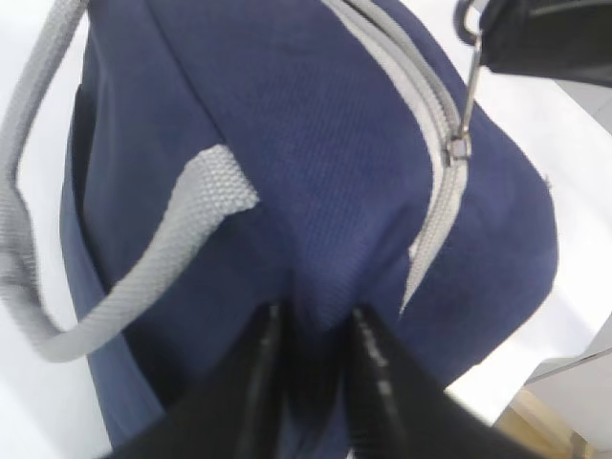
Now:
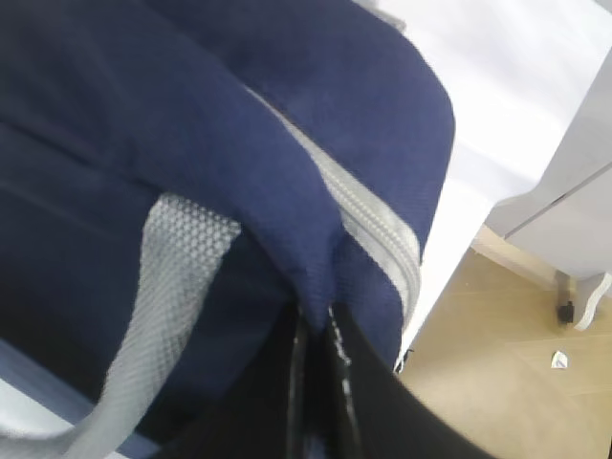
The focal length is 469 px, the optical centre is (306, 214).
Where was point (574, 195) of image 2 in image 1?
[607, 359]
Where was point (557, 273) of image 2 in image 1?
[573, 435]
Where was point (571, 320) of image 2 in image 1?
out of view
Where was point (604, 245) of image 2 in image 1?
out of view
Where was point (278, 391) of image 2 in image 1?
on the gripper
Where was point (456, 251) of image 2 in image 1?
[497, 402]
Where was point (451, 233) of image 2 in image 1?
[494, 382]
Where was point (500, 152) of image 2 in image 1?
[552, 308]
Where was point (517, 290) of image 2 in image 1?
[531, 445]
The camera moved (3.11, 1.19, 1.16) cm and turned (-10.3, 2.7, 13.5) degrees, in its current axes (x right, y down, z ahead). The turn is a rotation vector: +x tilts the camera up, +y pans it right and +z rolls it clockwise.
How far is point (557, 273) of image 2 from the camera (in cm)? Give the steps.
In image 1: (573, 435)
Lens distortion: small
Corrected for the turn = (573, 435) rotated by (10.3, -2.7, -13.5) degrees = (563, 277)
Shift in x = 563 - 557 = 6 px, too small to triangulate
Depth ≈ 136.7 cm
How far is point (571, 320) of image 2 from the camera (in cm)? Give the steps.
In image 1: out of view, so can't triangulate
Depth ≈ 132.8 cm
